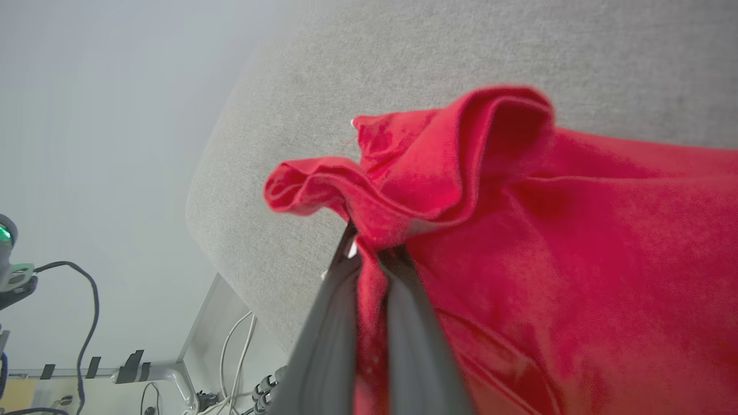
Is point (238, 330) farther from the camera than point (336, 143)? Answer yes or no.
Yes
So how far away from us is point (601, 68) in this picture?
Around 13 centimetres
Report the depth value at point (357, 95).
Around 24 centimetres
